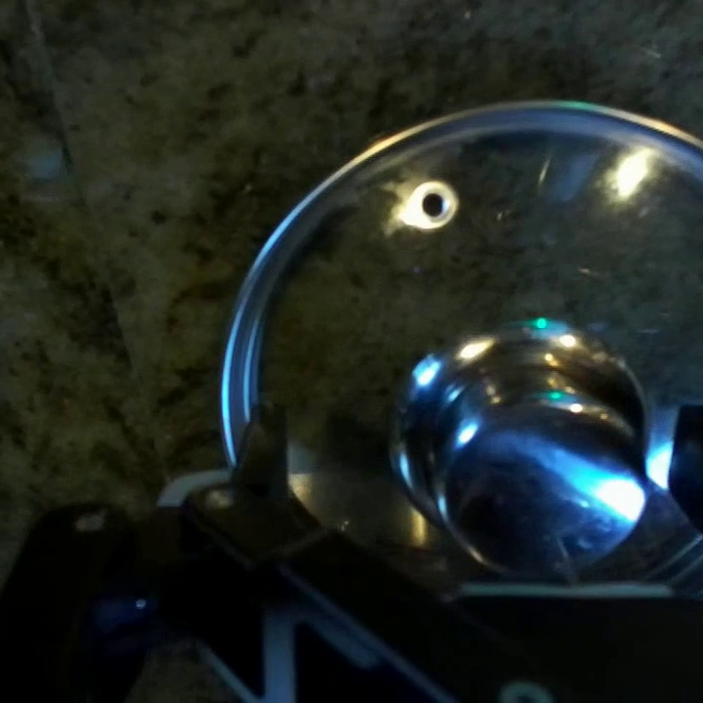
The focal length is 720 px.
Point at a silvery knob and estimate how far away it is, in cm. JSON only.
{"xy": [541, 477], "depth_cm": 14.6}
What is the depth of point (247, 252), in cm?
18.4
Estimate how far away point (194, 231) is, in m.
0.18
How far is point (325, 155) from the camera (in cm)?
17.5
